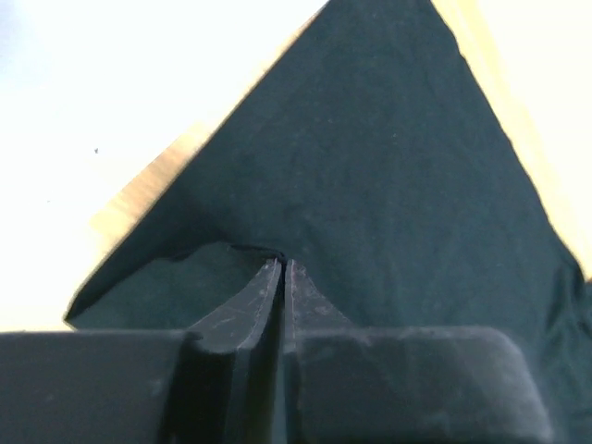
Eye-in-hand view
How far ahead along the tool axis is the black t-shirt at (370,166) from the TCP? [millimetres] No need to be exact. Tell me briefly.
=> 127 mm forward.
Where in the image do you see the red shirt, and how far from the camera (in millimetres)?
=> I don't see a red shirt.
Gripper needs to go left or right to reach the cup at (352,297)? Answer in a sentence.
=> I can't see the cup here.
